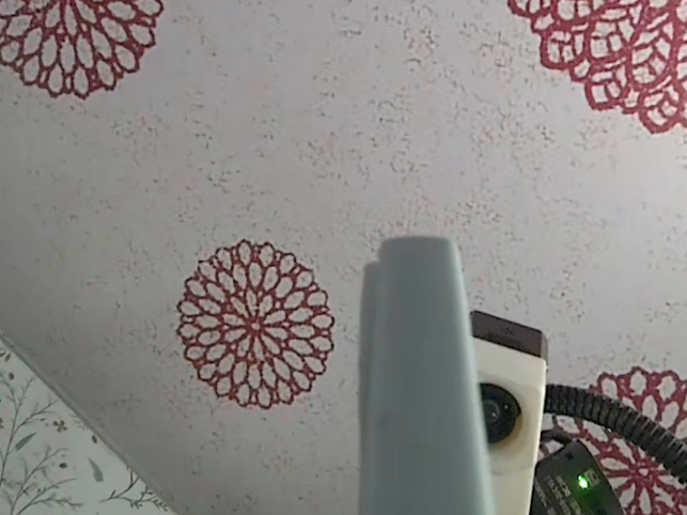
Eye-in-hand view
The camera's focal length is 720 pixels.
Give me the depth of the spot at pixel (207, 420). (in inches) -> 32.1 in from the camera.
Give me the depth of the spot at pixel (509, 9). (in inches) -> 25.5 in from the camera.
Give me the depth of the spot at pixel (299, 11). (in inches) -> 27.2 in from the camera.
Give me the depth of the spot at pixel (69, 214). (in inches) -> 31.2 in from the camera.
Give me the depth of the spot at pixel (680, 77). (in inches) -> 24.7 in from the camera.
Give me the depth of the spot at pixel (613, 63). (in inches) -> 25.1 in from the camera.
